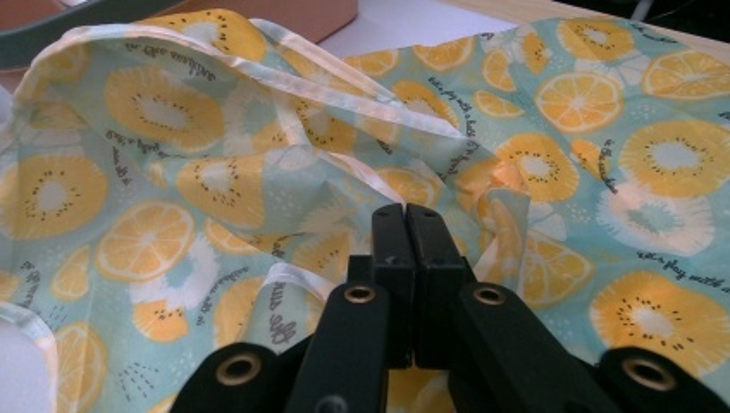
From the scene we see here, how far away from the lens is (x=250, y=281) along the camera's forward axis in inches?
6.62

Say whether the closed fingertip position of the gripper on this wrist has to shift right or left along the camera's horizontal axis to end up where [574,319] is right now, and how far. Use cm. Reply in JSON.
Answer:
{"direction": "right", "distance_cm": 7.5}

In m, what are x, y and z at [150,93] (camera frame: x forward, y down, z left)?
(0.154, -0.047, 0.088)

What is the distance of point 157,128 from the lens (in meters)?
0.169

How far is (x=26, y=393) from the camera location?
161 millimetres

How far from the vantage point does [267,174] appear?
0.150 meters

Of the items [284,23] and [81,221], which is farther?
[284,23]

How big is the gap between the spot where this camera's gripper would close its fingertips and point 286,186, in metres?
0.057

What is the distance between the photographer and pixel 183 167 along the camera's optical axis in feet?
0.561

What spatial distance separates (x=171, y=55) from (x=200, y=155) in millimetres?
51

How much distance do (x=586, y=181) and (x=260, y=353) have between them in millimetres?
199

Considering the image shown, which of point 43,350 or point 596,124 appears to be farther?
point 596,124

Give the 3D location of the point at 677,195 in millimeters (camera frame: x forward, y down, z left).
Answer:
(191, -6, -161)

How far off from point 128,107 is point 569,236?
210mm

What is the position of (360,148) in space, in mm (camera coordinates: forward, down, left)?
(168, -26, 2)

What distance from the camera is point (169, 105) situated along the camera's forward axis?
161 mm

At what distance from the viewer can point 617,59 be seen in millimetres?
239

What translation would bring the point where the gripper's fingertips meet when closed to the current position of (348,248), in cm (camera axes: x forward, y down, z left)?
(5.3, 1.2, 1.6)

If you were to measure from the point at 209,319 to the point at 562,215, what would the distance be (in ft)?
0.576

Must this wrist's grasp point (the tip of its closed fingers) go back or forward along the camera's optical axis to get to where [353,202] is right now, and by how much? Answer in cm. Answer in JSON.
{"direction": "forward", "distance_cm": 3.3}

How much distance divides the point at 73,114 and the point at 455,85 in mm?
207

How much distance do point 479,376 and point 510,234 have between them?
80 mm

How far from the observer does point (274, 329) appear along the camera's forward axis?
0.423 ft

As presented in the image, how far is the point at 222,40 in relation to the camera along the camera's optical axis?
6.06 inches
